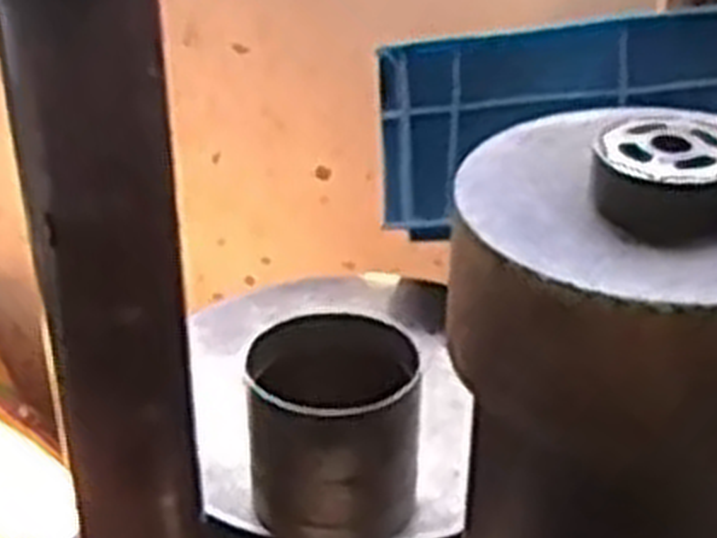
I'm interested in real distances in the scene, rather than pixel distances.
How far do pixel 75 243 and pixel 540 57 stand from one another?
349 millimetres

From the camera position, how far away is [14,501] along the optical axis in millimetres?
1208

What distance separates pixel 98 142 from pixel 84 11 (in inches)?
2.04

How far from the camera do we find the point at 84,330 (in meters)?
0.550

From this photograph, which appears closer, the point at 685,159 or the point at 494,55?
the point at 685,159

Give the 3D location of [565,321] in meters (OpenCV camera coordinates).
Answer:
(0.068, 0.018, 0.436)

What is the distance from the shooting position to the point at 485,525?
53.4cm

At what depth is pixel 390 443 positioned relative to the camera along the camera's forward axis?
24.67 inches

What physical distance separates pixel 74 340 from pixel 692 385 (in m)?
0.262

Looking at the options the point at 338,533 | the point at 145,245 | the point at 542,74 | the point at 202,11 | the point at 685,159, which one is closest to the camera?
the point at 685,159

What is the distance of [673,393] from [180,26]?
78.0 cm

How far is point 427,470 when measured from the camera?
0.690 meters

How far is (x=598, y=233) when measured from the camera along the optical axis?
0.464 metres

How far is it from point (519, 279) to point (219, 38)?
0.738m

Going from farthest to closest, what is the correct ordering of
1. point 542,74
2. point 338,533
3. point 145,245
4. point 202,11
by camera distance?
point 202,11 > point 542,74 > point 338,533 > point 145,245

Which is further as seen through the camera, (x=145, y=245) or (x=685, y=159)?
(x=145, y=245)

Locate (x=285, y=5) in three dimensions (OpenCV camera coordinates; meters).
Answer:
(-0.062, -0.219, 1.109)

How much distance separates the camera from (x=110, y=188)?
511 millimetres

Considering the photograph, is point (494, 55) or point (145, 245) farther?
point (494, 55)

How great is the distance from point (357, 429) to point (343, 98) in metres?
0.556

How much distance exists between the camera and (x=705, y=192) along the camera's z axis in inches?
18.34

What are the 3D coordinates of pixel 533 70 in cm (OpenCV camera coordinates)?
(10.0, -11.3, 77.2)

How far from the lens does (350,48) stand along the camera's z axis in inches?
43.60
